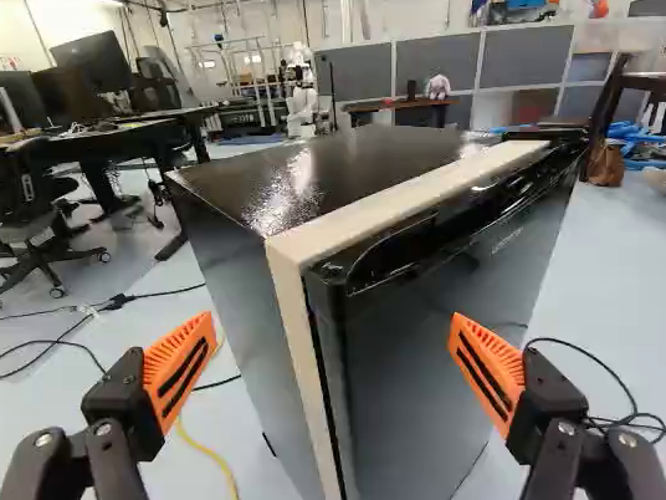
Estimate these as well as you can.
front-most of the pale strip at (301, 357), pixel (34, 110): the pale strip at (301, 357)
camera depth of the black door at (421, 372): 1ft
foreground pick, pixel (63, 243) vs pixel (150, 392): pixel (150, 392)
which farther pixel (447, 445) vs pixel (604, 210): pixel (604, 210)
the black door at (421, 372) ↔ pixel (25, 20) distance: 22ft
pixel (394, 91) distance from viewpoint: 10ft
